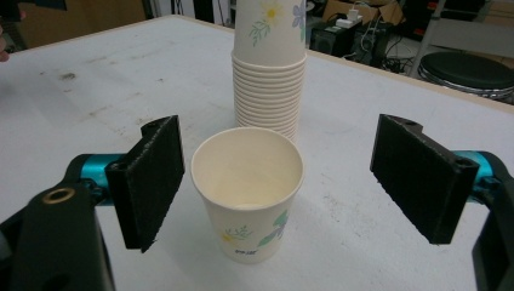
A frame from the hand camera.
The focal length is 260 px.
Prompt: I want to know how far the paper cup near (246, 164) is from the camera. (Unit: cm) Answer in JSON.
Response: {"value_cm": 20.7}

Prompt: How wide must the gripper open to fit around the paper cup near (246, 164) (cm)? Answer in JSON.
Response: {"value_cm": 6.5}

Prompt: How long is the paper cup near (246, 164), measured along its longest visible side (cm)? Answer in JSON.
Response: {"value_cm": 9.2}

